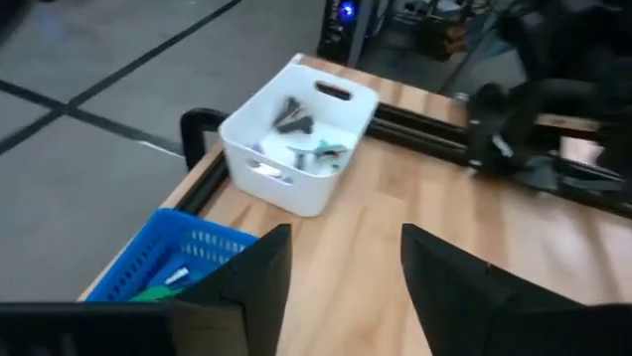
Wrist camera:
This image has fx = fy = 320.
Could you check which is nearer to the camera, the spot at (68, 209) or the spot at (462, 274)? the spot at (462, 274)
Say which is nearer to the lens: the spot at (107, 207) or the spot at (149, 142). the spot at (107, 207)
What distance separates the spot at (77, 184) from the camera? about 1.36 m
